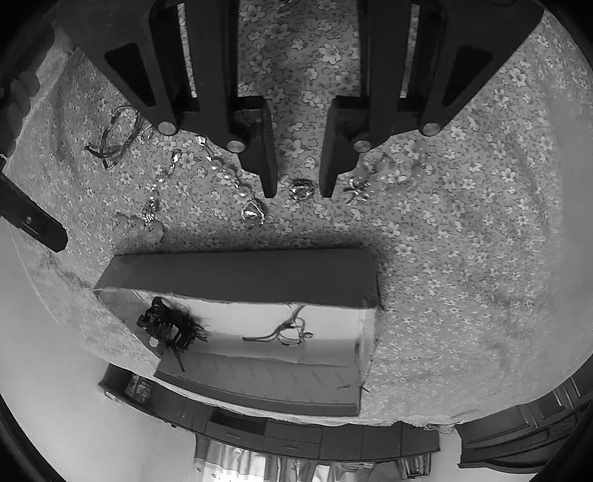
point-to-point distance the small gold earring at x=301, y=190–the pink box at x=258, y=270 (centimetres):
6
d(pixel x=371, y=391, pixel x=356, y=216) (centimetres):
35
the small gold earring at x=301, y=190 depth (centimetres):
13
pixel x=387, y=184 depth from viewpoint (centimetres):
12
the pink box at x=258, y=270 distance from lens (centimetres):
14
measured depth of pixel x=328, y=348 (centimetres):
24
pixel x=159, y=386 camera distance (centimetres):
160
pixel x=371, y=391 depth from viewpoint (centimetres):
33
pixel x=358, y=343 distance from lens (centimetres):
24
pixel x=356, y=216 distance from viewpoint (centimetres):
14
